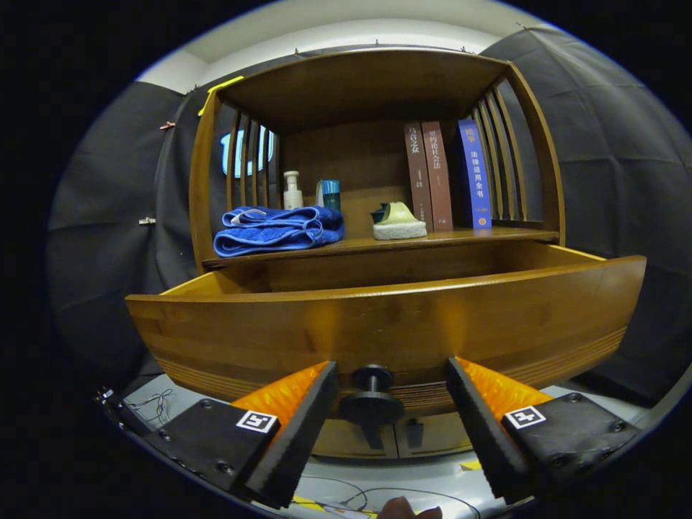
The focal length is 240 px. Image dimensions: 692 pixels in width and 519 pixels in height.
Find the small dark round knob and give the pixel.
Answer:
(373, 397)

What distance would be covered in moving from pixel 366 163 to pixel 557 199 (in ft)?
1.551

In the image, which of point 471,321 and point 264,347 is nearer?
point 471,321

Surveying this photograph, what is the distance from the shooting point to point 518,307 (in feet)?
0.366

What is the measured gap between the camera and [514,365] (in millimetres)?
118

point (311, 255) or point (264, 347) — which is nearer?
point (264, 347)

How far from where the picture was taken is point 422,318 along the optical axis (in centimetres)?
12.2

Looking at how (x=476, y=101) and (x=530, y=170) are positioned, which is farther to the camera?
(x=530, y=170)

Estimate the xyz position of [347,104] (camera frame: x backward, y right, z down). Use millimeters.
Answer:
(-449, -19, -422)

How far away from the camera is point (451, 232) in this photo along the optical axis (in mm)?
342

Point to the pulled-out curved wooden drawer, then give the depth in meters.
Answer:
[386,325], 0.126 meters

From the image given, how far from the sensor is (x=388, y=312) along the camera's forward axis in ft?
0.406

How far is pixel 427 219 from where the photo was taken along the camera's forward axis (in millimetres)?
429

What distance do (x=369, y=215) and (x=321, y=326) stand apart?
0.506 m

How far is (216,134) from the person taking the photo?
91.5 centimetres

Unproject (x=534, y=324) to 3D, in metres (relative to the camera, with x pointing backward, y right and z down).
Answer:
(-0.111, 0.120, 0.049)

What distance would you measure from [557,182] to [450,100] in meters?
0.375

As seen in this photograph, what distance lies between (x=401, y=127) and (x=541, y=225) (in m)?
0.481

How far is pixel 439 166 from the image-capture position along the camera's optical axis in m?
0.401
